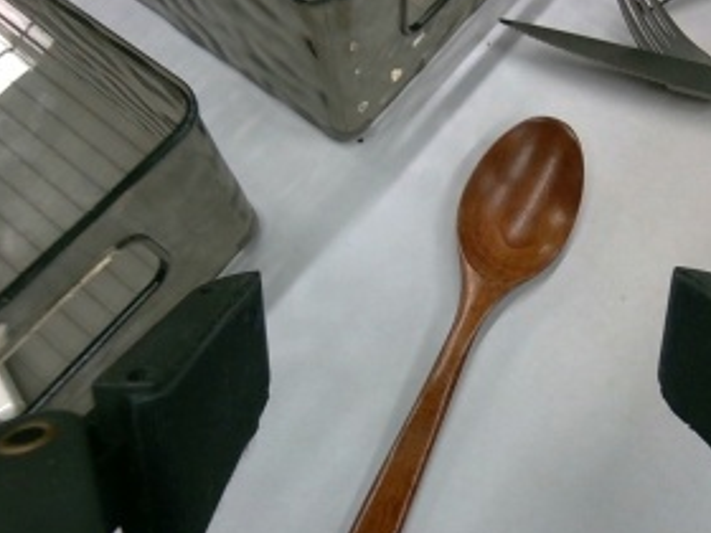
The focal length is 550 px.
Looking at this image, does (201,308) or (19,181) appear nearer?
(201,308)

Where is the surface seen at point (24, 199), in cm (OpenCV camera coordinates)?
(-12.3, -2.5, 22.2)

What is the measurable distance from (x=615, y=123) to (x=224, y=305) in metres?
0.190

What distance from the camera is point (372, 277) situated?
0.205m

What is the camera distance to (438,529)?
0.178 meters

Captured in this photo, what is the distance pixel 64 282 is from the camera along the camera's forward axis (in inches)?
5.58

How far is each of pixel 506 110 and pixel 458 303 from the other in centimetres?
8.4

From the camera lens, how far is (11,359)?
203 millimetres

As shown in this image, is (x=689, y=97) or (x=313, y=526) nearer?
(x=313, y=526)

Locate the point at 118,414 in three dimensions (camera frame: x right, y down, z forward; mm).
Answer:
(-27, 17, 67)

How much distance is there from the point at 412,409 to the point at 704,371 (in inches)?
4.50

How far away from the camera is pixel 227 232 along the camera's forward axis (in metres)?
0.193

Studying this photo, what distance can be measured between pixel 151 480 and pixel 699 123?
23.4 cm

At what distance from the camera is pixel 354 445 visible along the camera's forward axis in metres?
0.188

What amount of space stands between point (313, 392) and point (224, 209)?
0.069m

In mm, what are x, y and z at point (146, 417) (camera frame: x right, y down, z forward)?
(-24, 17, 66)

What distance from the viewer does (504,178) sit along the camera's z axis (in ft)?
0.634

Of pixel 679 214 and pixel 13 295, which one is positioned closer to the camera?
pixel 13 295

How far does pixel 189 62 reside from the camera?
0.238 meters

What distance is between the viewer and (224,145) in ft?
0.739

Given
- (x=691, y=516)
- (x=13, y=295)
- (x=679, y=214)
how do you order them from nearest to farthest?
(x=13, y=295), (x=691, y=516), (x=679, y=214)

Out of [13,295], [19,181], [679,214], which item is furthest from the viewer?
[19,181]
